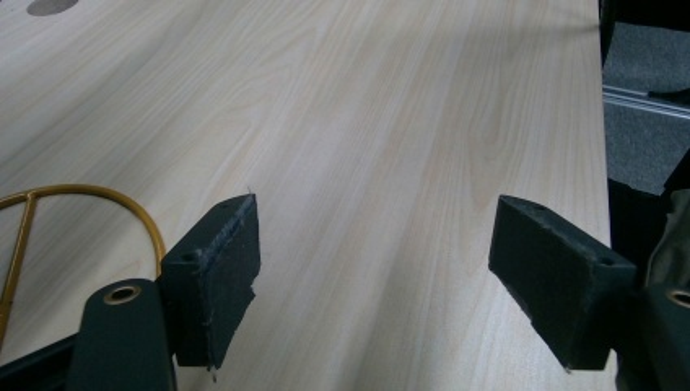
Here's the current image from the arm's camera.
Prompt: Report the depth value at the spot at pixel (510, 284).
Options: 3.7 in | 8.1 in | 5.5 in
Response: 3.7 in

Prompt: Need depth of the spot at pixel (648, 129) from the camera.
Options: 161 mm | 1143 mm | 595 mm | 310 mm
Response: 1143 mm

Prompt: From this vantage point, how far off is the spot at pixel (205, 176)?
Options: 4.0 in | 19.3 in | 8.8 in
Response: 8.8 in

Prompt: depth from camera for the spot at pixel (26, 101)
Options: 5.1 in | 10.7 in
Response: 10.7 in

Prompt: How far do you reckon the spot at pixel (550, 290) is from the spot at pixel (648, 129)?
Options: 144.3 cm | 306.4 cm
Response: 144.3 cm

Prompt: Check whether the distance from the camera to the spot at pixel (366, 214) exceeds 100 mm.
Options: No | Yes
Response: Yes

